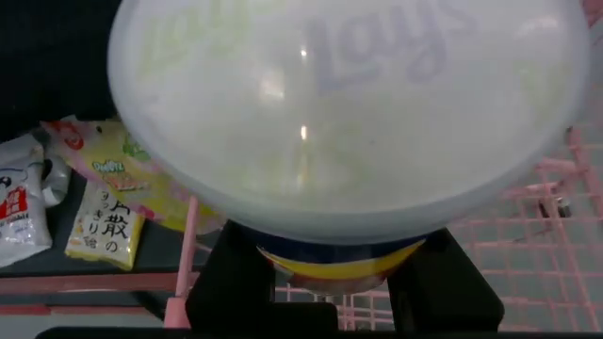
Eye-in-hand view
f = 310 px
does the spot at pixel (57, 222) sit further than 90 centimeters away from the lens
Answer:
no
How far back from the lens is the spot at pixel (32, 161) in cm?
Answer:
I'd estimate 53.6 centimeters.
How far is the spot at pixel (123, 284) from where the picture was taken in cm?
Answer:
The spot at pixel (123, 284) sits about 47.2 centimeters away.
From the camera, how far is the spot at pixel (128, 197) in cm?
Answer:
I'd estimate 38.4 centimeters.
